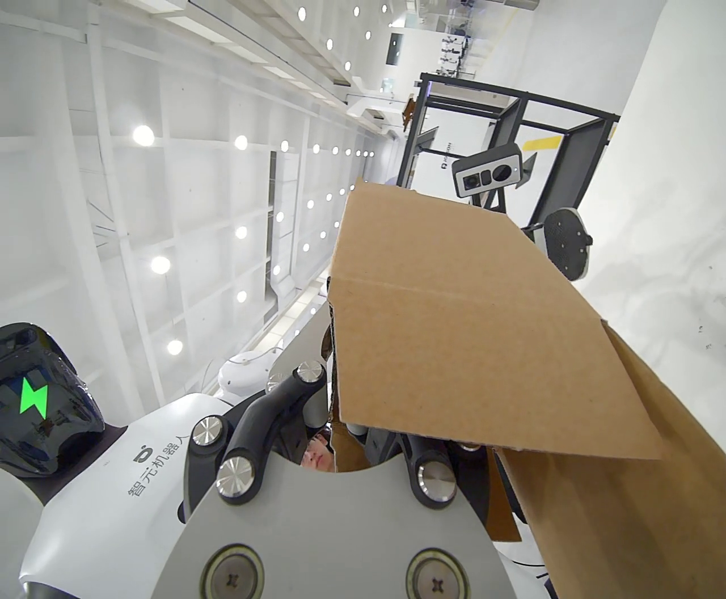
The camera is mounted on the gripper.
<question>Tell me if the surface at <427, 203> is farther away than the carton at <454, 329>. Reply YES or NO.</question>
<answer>YES</answer>
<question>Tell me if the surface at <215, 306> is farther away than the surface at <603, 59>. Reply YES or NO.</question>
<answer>YES</answer>
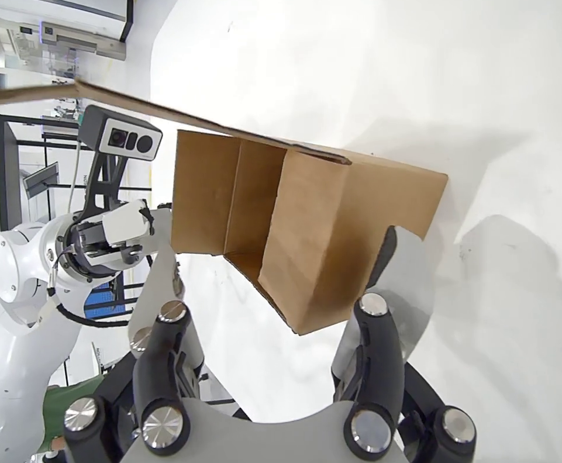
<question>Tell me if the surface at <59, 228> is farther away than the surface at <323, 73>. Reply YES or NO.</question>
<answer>YES</answer>
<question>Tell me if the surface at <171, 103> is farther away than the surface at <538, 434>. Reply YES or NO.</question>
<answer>YES</answer>
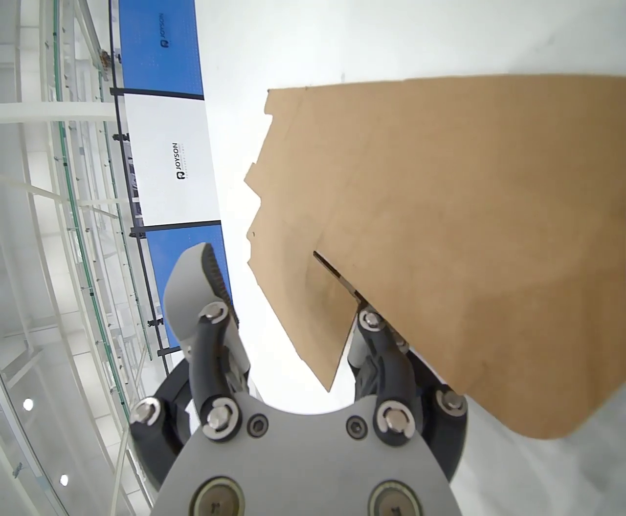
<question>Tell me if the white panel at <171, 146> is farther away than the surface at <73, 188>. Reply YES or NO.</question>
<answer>NO</answer>
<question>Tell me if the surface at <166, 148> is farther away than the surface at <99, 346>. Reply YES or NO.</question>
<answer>NO</answer>
